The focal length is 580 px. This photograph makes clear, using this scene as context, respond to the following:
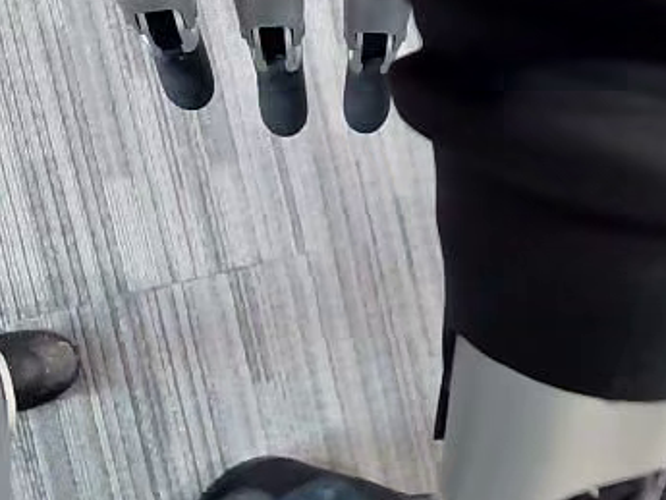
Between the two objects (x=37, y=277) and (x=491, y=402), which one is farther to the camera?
(x=37, y=277)

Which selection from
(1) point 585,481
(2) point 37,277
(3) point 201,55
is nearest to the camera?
(1) point 585,481

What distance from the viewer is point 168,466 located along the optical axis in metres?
0.575

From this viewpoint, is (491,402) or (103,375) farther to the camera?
(103,375)

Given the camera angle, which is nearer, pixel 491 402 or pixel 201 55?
pixel 491 402

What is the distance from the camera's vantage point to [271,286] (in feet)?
2.053

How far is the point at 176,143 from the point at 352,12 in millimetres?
483

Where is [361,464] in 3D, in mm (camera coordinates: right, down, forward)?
(34, 232, 665)

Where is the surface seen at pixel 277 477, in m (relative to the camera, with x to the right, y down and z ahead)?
(-0.047, 0.200, 0.549)

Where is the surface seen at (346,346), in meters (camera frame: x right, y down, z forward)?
(0.016, 0.105, 0.663)

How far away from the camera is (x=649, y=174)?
0.051m

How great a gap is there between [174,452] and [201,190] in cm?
24.6

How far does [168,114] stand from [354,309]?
28.4cm

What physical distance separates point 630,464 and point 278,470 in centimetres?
52.9

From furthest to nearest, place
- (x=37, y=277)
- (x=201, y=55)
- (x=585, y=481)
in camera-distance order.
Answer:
1. (x=37, y=277)
2. (x=201, y=55)
3. (x=585, y=481)

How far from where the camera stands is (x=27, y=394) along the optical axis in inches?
19.13

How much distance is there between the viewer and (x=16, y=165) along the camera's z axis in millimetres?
529

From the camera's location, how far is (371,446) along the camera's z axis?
0.672 m

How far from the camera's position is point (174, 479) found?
0.578 metres

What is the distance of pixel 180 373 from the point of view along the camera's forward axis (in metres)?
0.583

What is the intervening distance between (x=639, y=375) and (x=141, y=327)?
549 mm

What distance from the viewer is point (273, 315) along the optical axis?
2.052 ft

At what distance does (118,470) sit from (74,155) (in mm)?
280
